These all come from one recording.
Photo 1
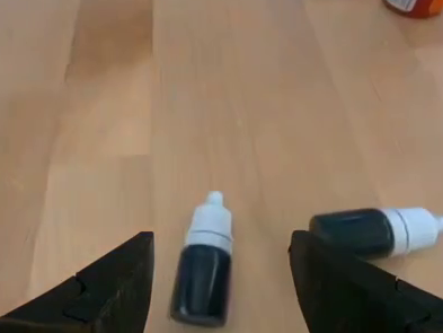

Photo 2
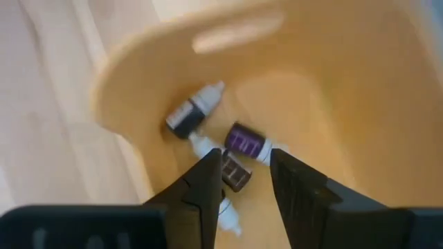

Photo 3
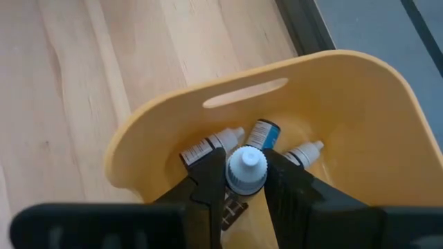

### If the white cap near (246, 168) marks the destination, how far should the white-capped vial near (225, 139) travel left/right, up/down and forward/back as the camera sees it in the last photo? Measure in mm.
right 6 mm, down 6 mm, back 73 mm

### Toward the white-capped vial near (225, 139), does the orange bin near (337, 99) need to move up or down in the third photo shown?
down

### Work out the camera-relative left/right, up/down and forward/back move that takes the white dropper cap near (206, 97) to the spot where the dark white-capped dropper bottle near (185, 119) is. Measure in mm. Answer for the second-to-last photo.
left 14 mm, down 15 mm, back 2 mm

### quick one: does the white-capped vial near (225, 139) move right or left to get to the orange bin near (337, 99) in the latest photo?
right

